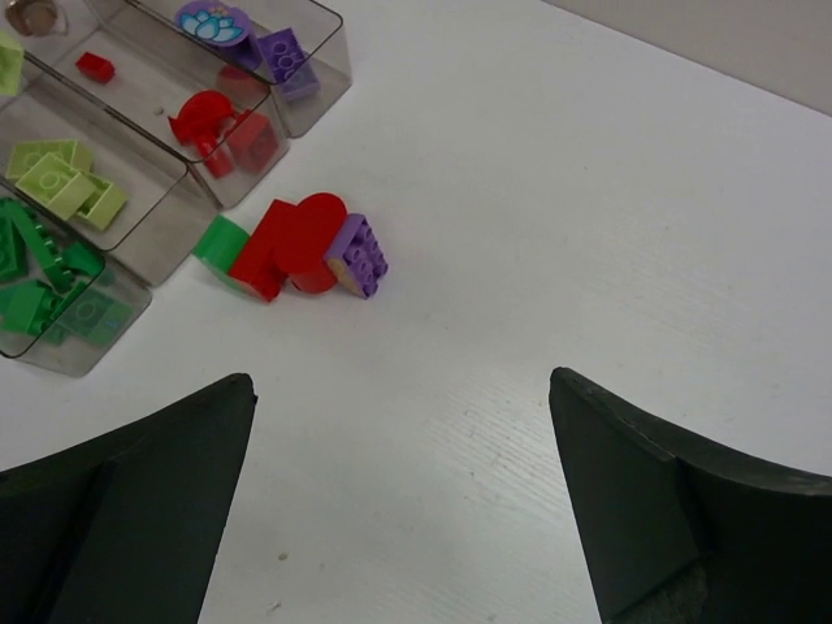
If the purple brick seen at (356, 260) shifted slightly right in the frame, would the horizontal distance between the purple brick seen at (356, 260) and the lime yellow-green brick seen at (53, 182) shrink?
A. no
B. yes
A. no
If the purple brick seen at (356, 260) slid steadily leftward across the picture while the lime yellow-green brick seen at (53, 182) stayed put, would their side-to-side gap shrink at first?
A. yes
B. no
A. yes
